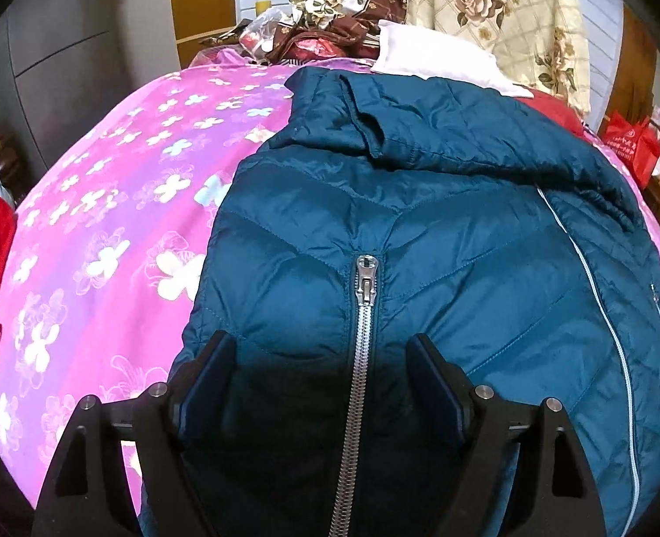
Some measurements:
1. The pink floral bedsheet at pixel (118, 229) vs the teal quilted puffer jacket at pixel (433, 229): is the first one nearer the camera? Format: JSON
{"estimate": false}
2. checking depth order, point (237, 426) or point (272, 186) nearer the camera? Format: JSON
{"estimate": "point (237, 426)"}
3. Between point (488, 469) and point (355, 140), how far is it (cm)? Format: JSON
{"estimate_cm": 21.1}
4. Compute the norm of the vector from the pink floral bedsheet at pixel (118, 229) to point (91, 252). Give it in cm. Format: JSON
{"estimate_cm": 3.2}
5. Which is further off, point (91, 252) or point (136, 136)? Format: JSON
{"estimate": "point (136, 136)"}
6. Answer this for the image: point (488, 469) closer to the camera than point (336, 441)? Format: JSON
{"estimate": true}
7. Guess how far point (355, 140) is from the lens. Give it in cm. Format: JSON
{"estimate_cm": 19.4}
